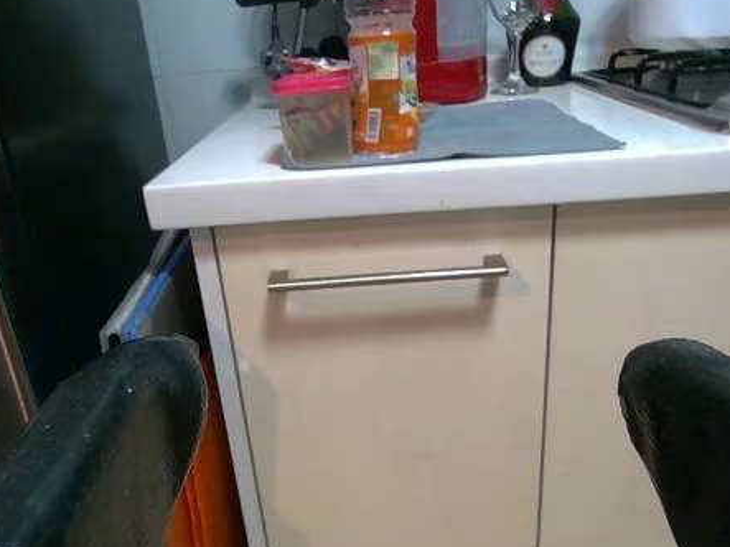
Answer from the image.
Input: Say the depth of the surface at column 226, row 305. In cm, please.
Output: about 59.4 cm
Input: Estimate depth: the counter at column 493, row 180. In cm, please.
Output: about 54.2 cm
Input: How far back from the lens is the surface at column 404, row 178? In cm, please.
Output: about 54.1 cm
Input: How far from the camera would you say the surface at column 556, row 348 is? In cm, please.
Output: about 61.1 cm
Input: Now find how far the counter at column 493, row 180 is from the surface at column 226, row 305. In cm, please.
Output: about 25.2 cm
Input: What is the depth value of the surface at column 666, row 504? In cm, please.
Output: about 9.1 cm
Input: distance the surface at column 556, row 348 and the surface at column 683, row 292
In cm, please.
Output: about 11.9 cm
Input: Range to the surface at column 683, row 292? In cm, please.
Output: about 59.0 cm
